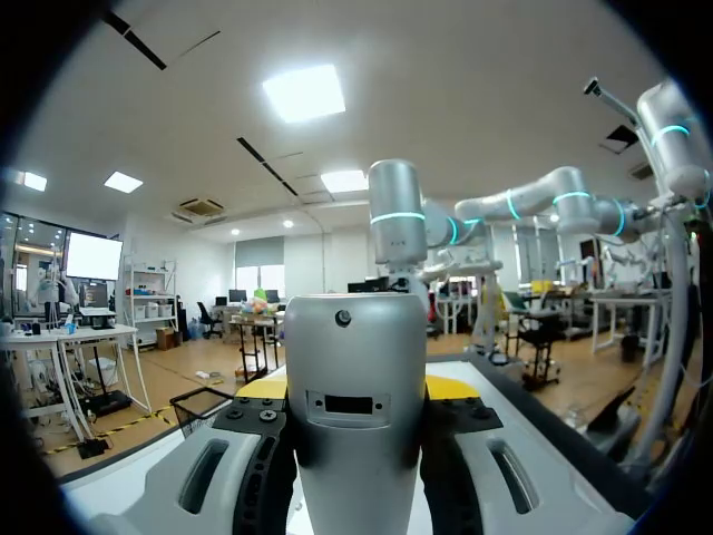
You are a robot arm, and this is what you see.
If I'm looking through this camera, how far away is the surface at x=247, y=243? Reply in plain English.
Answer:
About 558 cm from the camera.
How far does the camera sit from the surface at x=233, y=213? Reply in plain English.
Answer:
I'd say 408 cm.
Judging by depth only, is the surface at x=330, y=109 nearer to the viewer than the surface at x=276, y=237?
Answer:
Yes.
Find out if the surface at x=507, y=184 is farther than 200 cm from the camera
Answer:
Yes.
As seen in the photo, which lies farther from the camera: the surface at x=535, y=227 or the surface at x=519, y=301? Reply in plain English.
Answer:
The surface at x=535, y=227, I'd say.
